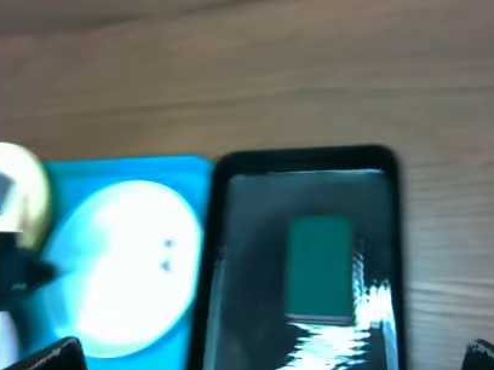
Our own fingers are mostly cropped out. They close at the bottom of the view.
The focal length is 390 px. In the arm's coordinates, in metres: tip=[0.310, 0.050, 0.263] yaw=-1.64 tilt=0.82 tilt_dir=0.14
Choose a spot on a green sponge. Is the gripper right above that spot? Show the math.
Green sponge: pixel (319, 258)
Where the gripper would land: (339, 365)
Offset right in the picture ~ -0.011 m
Offset up in the picture ~ 0.090 m
Picture right, in the arm's axes = (cos(yaw), sin(yaw)) = (cos(-1.64), sin(-1.64)) = (-0.069, -0.998)
Picture up, in the arm's axes = (-sin(yaw), cos(yaw)) = (0.998, -0.069)
Move = offset right * picture right + offset up * picture up = -0.011 * (-0.069, -0.998) + 0.090 * (0.998, -0.069) = (0.091, 0.005) m
Target = tip + move = (0.310, 0.050) + (0.091, 0.005) = (0.401, 0.055) m
Length of the move = sqrt(0.091**2 + 0.005**2) = 0.091 m
Lined up (within 0.02 m)? 0.091 >= 0.02, so no
